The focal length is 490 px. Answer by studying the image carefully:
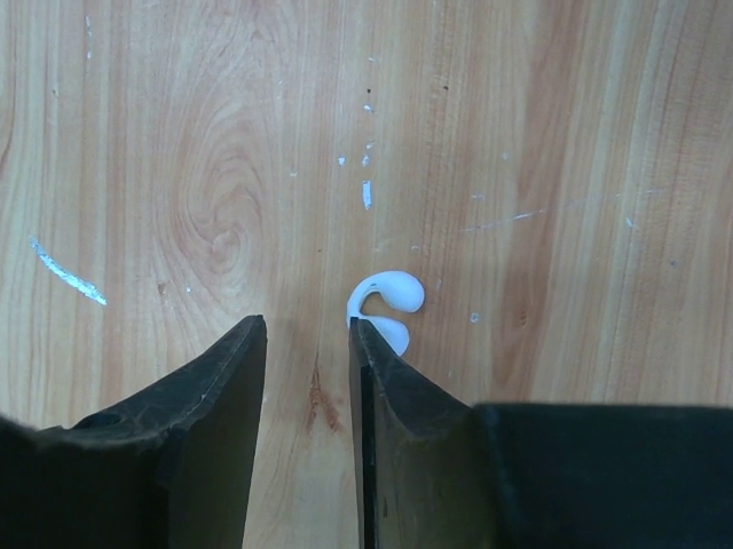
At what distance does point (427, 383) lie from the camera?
0.094m

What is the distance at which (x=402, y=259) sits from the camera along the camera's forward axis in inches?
6.43

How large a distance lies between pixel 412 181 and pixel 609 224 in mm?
64

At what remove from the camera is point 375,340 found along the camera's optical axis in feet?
0.397

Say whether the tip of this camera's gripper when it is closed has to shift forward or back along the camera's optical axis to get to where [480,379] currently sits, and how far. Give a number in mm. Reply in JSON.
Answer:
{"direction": "forward", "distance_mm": 23}

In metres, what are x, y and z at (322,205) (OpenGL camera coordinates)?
(-0.015, 0.023, -0.160)

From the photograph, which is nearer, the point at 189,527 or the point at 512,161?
the point at 189,527

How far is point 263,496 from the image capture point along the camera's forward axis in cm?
17.8

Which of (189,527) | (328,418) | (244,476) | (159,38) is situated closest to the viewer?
(189,527)

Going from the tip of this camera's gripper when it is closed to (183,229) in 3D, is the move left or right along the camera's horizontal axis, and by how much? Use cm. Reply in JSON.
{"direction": "left", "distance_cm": 4.2}

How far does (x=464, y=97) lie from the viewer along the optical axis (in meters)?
0.155

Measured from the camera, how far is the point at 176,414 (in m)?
0.075

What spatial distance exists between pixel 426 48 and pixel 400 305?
81 millimetres

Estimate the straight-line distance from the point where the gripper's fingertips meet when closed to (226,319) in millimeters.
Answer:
34

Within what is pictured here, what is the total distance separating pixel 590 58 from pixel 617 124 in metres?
0.022

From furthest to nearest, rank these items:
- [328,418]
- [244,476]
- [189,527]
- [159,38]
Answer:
[328,418] > [159,38] > [244,476] > [189,527]

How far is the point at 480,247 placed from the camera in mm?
163

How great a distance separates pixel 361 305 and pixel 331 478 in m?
0.065

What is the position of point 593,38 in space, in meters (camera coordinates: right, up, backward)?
(0.068, 0.071, -0.153)

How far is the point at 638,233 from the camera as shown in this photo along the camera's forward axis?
164mm

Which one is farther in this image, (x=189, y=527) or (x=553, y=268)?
(x=553, y=268)

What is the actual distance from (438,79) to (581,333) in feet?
0.311

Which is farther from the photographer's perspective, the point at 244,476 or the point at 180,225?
the point at 180,225

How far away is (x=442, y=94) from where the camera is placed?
155mm

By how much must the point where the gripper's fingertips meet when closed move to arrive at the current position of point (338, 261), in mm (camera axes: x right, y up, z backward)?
(10, 22, -15)

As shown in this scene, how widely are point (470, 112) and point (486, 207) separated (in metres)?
0.030

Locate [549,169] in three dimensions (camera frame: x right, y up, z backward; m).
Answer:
(0.057, 0.033, -0.160)
